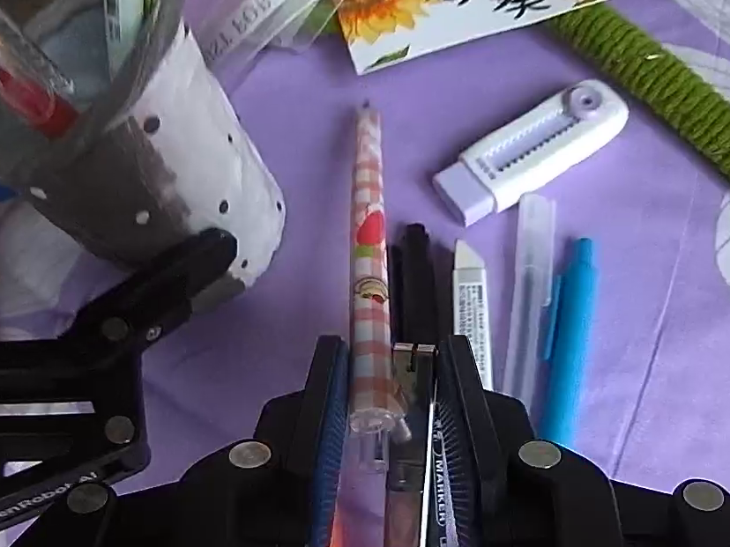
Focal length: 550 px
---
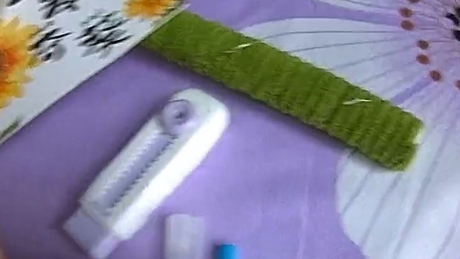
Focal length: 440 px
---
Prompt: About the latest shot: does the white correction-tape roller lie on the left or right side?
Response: left

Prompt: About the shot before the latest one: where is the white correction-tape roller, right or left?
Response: right

